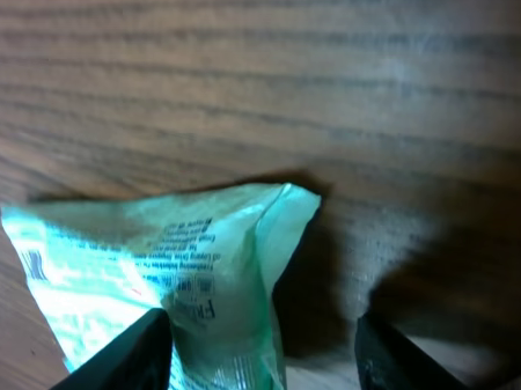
[request] Measured only along the gripper's pointing direction, how far away from the fingertips is the packet @ (184, 252)?
(A) 1cm
(B) 2cm
[reply] A
[request] Does the packet @ (184, 252) lie left or right of the jaws?
(A) right
(B) left
[reply] B
